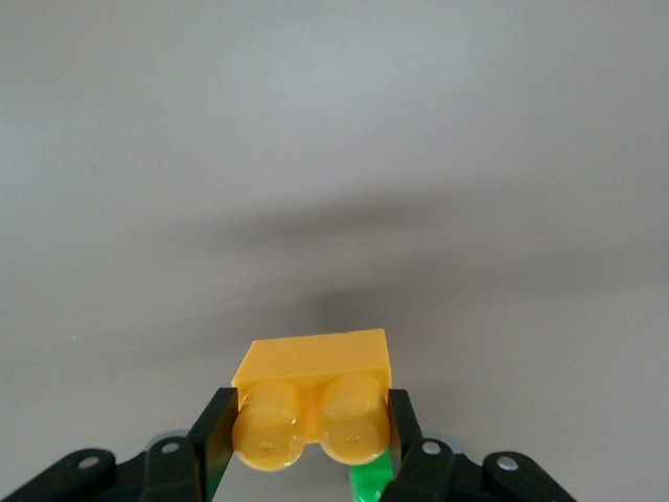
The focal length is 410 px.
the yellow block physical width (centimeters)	5.2
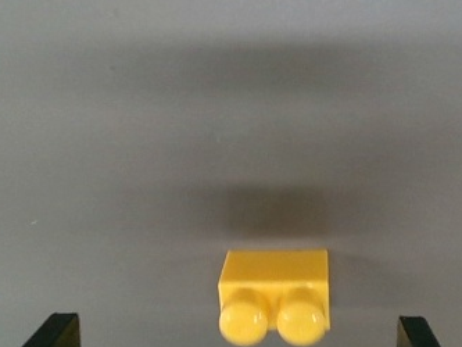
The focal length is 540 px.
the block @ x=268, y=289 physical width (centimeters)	6.0
